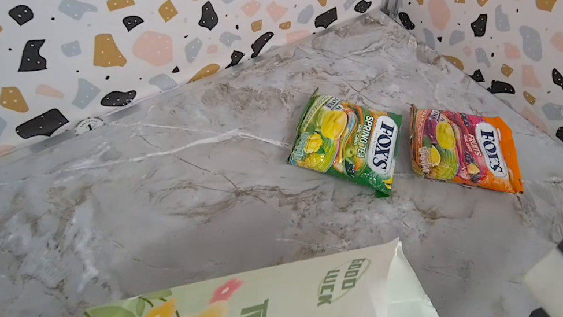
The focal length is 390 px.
If you widened the canvas to add room next to the green snack at x=345, y=143 on the side away from the pink-orange snack at x=465, y=148, which edge would you extend, right or left?
(A) left (B) right
(A) left
Making a two-panel strip of the green snack at x=345, y=143 and the pink-orange snack at x=465, y=148 arranged as they are in the photo, which panel goes on the right, the green snack at x=345, y=143 or the pink-orange snack at x=465, y=148?
(A) the pink-orange snack (B) the green snack
(A) the pink-orange snack
